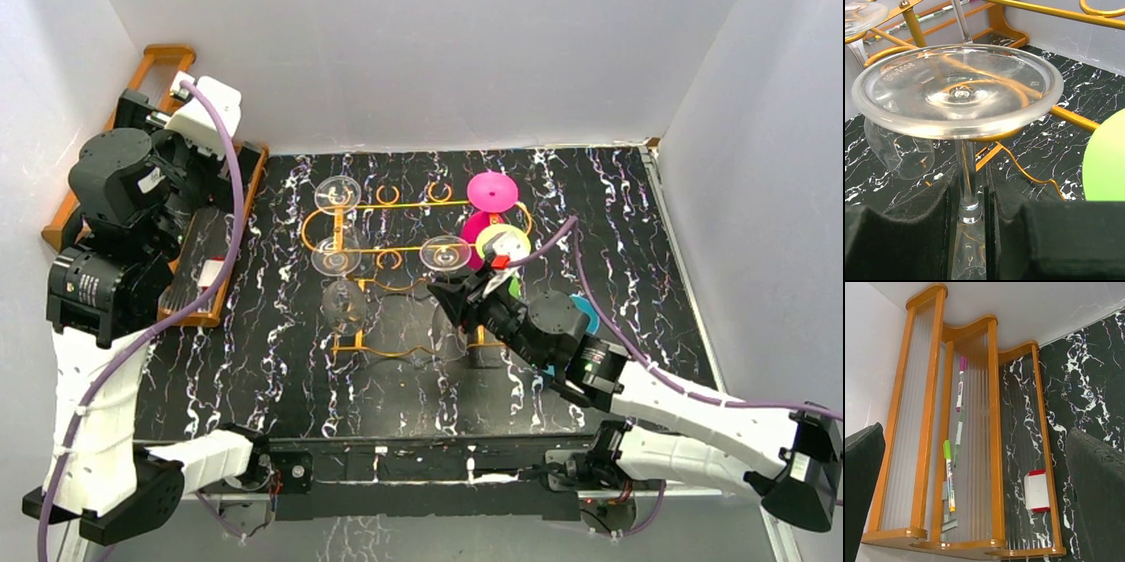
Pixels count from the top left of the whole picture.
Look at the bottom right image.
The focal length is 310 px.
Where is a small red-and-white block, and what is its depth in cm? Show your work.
Pixel: (1036, 490)
Edges: (1033, 470), (1038, 512)
Span in pixels = sqrt((1038 - 1033)^2 + (512 - 470)^2) = 42 px
Actual span: about 8.1 cm
Depth = focal length * actual span / span in pixels = 310 * 8.1 / 42 = 59.8 cm
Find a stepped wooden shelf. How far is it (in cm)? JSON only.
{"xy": [994, 439], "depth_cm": 55.0}
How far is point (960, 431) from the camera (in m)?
0.606
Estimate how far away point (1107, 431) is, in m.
0.601
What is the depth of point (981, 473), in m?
0.556
